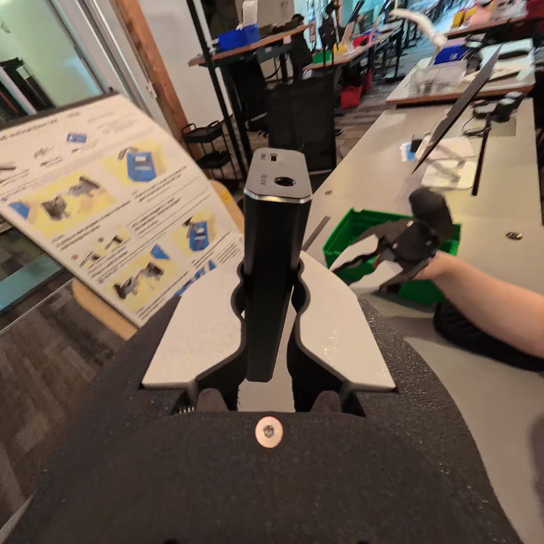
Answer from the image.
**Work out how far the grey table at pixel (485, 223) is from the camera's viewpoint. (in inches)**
Around 27.1 inches.

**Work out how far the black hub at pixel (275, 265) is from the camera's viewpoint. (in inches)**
Around 3.9 inches.

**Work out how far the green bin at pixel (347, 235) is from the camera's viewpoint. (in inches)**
Around 28.9 inches.

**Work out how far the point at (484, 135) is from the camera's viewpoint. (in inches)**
Around 42.8 inches.

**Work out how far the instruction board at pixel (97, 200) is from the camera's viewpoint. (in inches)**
Around 14.1 inches.

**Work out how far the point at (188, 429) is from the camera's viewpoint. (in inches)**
Around 2.0 inches.

